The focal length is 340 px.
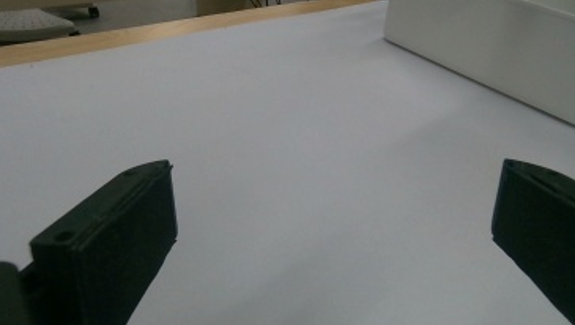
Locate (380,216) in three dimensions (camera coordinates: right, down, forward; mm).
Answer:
(60, 35, 221)

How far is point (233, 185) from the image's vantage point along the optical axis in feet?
0.754

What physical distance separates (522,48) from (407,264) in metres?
0.275

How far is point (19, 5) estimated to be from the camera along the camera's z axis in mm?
1126

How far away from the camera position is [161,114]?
28.1 cm

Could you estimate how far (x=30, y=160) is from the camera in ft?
0.752

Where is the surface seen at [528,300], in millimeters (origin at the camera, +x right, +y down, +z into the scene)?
(133, 76, 185)

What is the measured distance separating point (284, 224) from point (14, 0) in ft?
4.524

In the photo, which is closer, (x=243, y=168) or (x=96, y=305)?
(x=96, y=305)

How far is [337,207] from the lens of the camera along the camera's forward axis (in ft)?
0.733

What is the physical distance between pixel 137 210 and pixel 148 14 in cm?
224.0

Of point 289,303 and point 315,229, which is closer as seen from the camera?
point 289,303

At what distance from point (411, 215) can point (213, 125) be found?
0.540 ft

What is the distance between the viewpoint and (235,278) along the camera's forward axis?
180 mm

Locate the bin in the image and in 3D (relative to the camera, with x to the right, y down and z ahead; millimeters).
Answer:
(508,51), at (228, -115, 341)

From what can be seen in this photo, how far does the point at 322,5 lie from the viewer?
0.595 meters

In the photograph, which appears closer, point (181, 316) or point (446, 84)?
point (181, 316)

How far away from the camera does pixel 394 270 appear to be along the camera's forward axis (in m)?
0.192
